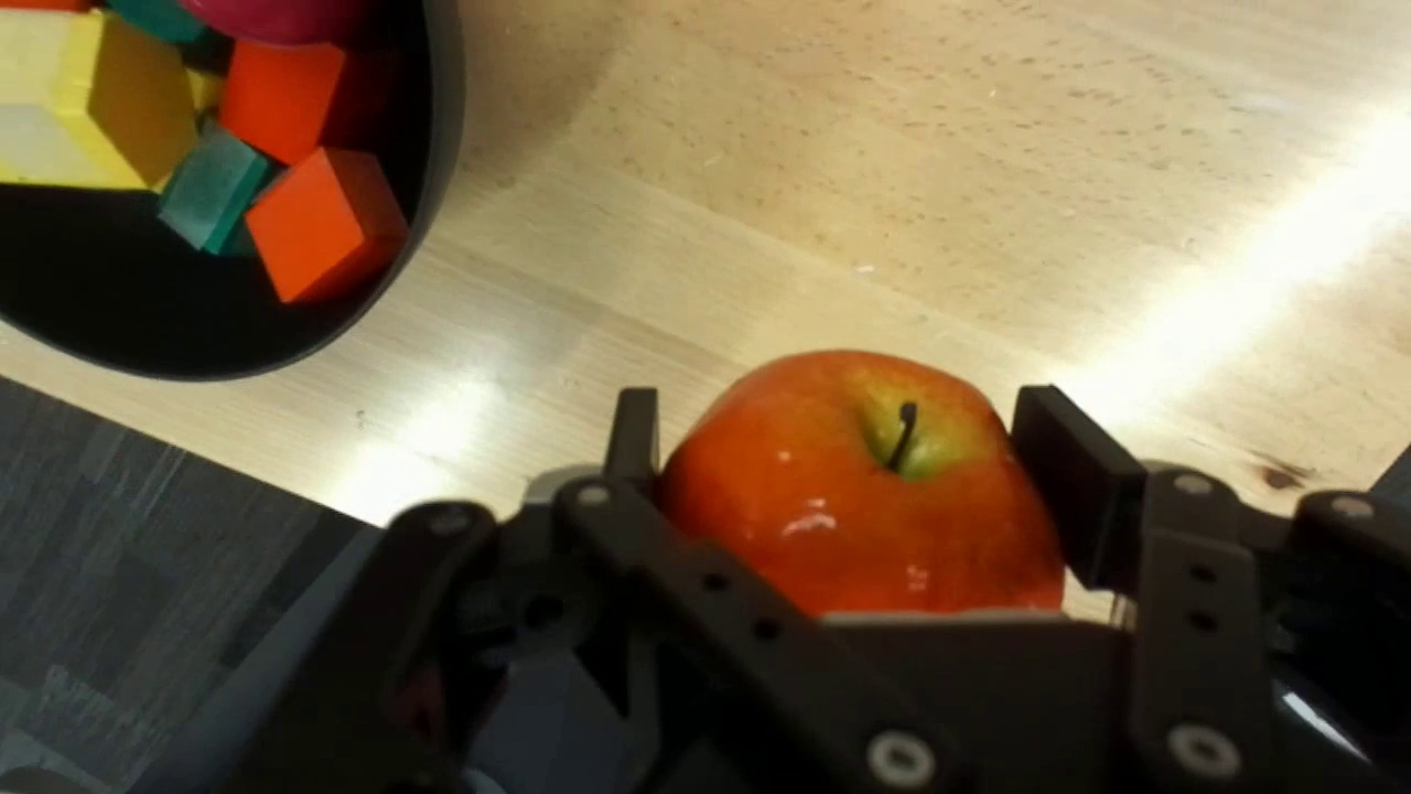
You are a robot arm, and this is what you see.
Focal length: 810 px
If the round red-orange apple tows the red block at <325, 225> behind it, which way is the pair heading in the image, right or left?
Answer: Right.
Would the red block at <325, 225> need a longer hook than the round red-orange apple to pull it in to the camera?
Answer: Yes.
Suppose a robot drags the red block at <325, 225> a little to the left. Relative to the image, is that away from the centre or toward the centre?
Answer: Away from the centre.
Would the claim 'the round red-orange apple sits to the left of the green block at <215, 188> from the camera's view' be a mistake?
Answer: Yes.
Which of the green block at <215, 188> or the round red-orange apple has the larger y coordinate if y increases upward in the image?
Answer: The green block.
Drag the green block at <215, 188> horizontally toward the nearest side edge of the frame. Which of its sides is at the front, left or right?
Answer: Left.
